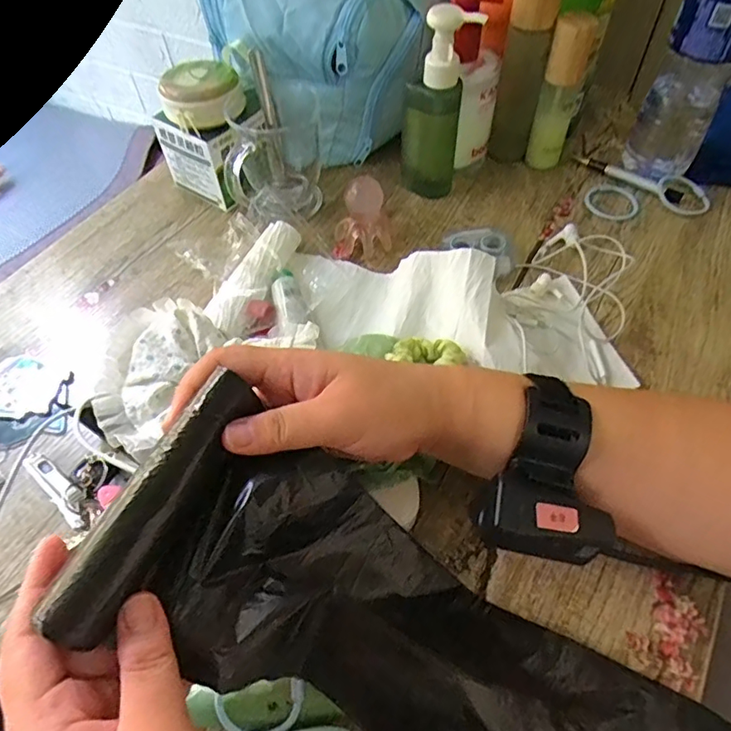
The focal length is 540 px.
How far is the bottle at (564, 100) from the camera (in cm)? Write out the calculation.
Endpoints: (580, 13), (542, 170)
Physical size ≈ 15.5 cm
Size in the image = sqrt((580 - 542)^2 + (170 - 13)^2) = 162 px
Distance from the camera = focal length * physical size / size in the image = 540 * 15.5 / 162 = 51.7 cm
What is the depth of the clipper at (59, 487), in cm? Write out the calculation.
Endpoints: (31, 454), (87, 528)
Physical size ≈ 6.1 cm
Size in the image = sqrt((87 - 31)^2 + (528 - 454)^2) = 93 px
Distance from the camera = focal length * physical size / size in the image = 540 * 6.1 / 93 = 35.4 cm
